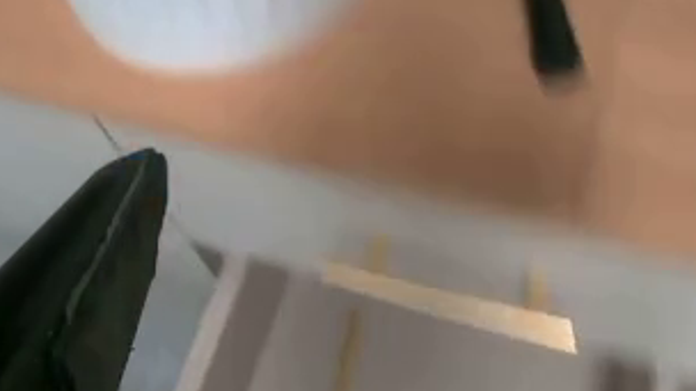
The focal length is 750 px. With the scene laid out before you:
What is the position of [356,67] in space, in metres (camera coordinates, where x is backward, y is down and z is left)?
(-0.327, -0.056, -0.004)

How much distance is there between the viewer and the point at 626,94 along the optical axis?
1.006 feet

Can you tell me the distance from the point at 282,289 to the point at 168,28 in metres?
0.41

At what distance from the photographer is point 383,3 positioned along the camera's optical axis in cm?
34.2

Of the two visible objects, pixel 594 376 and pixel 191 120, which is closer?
pixel 191 120

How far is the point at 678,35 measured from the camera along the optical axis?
31.8 centimetres

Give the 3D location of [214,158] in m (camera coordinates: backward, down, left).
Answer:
(-0.324, -0.016, 0.057)

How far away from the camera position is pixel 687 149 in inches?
11.48

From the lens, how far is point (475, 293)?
383 millimetres

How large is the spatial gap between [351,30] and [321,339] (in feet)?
1.38

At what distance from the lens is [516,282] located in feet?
1.14

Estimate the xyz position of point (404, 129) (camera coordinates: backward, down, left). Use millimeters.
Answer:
(-311, -28, -24)

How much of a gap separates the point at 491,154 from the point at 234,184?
4.77 inches

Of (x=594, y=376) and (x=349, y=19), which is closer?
(x=349, y=19)

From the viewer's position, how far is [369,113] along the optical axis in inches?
12.45

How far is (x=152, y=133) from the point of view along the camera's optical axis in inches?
12.88

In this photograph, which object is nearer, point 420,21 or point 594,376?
point 420,21

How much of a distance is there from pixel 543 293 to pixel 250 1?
190 mm

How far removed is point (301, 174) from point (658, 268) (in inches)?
5.84

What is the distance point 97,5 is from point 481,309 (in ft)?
0.78

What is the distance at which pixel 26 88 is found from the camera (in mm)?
339
